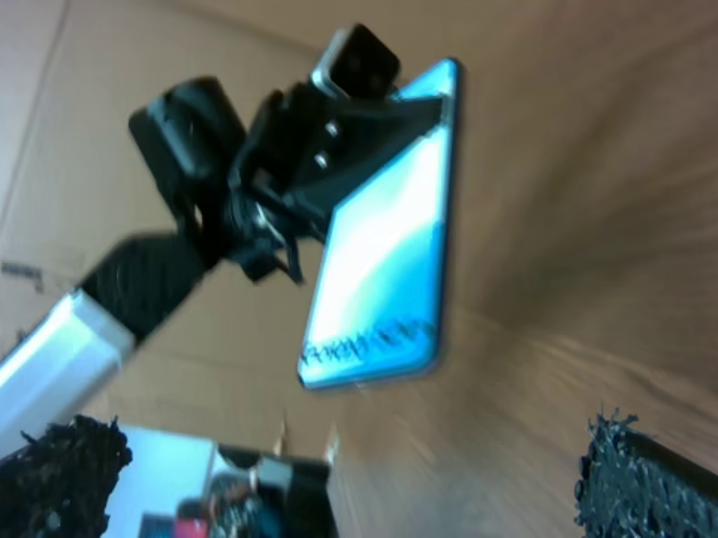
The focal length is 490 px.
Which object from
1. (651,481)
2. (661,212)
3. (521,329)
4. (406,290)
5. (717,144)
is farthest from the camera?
(521,329)

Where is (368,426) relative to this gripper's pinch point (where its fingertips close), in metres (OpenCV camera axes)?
(0.016, 0.213, 0.666)

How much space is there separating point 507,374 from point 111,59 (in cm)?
87.7

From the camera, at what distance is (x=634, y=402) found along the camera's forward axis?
0.285m

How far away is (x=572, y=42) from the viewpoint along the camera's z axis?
17.33 inches

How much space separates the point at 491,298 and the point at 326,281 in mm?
297

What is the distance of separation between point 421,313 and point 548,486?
24.8 centimetres

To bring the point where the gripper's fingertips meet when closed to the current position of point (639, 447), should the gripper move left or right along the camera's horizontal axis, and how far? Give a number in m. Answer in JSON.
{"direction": "right", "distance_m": 0.047}

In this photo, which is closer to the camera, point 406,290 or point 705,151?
point 406,290

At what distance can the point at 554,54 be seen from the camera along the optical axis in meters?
0.468

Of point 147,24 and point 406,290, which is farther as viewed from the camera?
point 147,24

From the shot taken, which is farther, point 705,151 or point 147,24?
point 147,24

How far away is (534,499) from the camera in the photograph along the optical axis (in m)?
0.349

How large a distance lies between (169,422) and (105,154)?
0.499m

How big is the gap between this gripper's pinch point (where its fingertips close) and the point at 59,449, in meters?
0.051

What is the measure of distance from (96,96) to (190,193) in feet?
2.311

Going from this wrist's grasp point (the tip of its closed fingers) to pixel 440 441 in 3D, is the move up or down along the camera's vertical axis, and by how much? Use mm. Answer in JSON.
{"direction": "down", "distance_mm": 149}

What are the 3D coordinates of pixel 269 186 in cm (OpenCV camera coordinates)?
(-4.6, -4.3, 25.2)

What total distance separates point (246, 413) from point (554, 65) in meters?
0.761

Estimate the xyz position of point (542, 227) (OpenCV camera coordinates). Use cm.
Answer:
(15.8, -3.6, 41.9)

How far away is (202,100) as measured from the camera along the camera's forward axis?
0.310 meters

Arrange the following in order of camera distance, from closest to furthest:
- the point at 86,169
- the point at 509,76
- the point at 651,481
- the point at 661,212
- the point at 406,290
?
the point at 651,481 → the point at 406,290 → the point at 661,212 → the point at 509,76 → the point at 86,169

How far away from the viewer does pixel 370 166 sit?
22.8 centimetres

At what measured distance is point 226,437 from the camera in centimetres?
90.1

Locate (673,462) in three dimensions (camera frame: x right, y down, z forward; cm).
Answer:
(4.8, 3.0, 7.4)

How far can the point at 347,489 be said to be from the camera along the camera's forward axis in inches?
31.34

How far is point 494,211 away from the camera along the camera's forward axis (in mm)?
514
